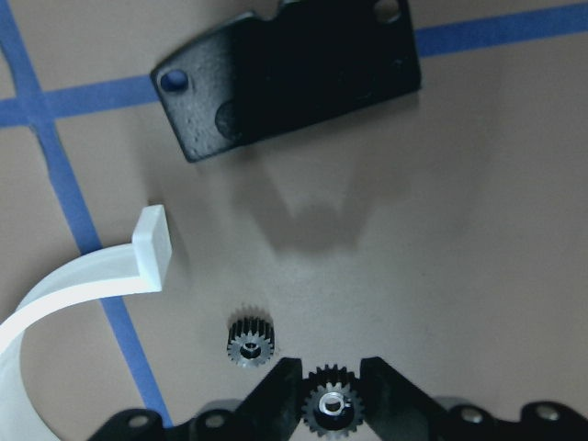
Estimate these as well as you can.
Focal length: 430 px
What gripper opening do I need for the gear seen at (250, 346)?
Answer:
~2.0 centimeters
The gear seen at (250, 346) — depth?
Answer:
~19.7 centimeters
